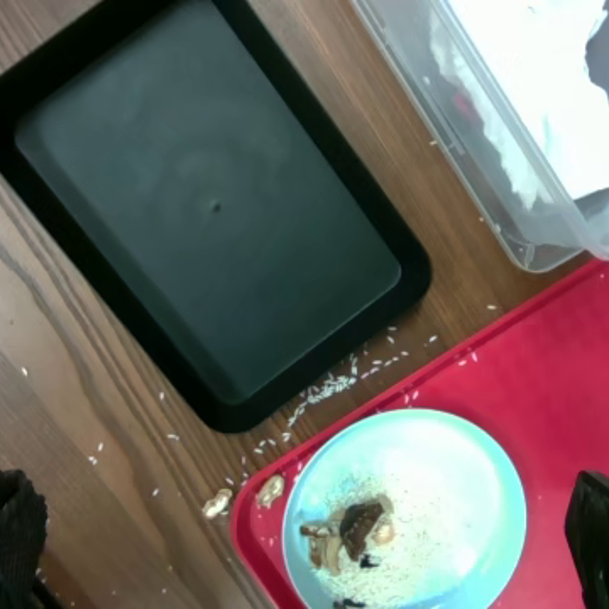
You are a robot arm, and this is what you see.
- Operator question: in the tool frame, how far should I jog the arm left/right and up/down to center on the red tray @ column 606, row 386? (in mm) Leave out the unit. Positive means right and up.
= (239, -176)
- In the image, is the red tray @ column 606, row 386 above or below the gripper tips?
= Above.
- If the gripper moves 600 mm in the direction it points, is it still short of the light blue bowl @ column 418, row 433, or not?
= No.
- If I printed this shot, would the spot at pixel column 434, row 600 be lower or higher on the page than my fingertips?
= Lower.
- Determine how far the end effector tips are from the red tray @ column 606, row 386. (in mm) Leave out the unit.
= 415
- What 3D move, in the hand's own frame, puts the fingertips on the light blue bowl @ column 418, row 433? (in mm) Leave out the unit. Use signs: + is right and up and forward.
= (86, -199, 262)
